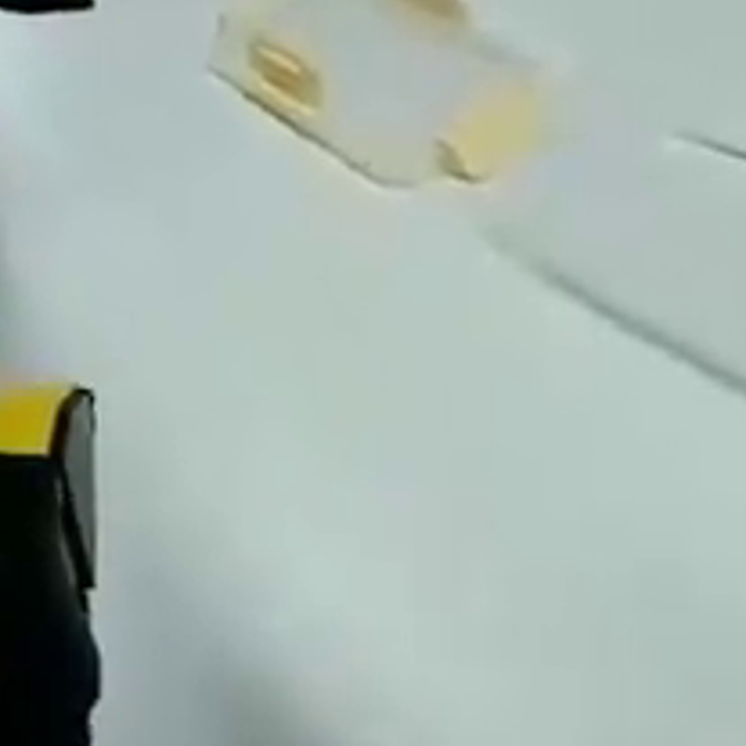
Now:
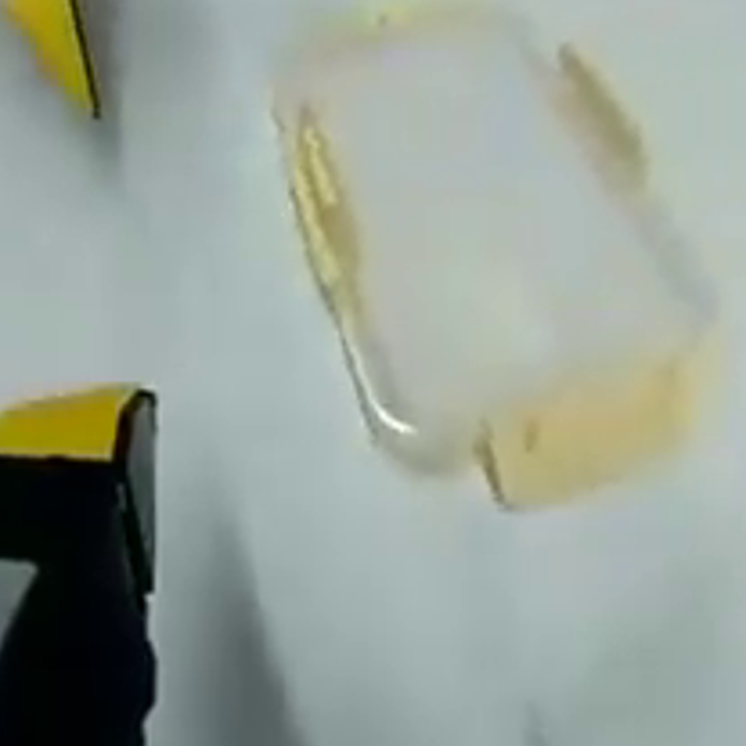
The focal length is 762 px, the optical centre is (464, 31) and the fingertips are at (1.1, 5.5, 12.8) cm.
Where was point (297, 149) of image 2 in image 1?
[251, 65]
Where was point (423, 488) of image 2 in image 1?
[412, 193]
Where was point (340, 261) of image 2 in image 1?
[312, 105]
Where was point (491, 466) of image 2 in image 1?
[445, 168]
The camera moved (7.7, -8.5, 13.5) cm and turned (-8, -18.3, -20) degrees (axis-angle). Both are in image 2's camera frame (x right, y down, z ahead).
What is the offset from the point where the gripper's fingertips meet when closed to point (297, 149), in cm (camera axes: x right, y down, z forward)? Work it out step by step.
Same point in image 1: (251, 65)
Lens distortion: small
Without the rotation = (251, 65) rotated by (8, 18.3, 20) degrees = (514, -71)
Parallax in y = -71 - 149 = -220 px
Pixels from centre = -71 - 31 = -102 px
Depth = (focal length · move down - pixels from centre · move ahead) / parallax = (762 · (-8.5) - (-102) · 13.5) / (-220) = (-6477 - (-1377)) / (-220) = -5100 / (-220) = 23.2 cm
Right of the camera ≈ -5.2 cm
Down from the camera ≈ 3.7 cm
Offset = (right, down, depth) - fingertips = (-5.2, 3.7, 23.2) - (1.1, 5.5, 12.8) = (-6.3, -1.8, 10.4) cm
Would closing now pinch that exact spot? no
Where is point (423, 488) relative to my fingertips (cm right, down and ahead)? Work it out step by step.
Same point in image 1: (412, 193)
Lens distortion: too large to triangulate
Depth ≈ 17.1 cm
Right of the camera ≈ -1.1 cm
Down from the camera ≈ 11.8 cm
Offset = (right, down, depth) - fingertips = (-1.1, 11.8, 17.1) - (1.1, 5.5, 12.8) = (-2.2, 6.3, 4.3) cm
Would closing now pinch that exact spot? no
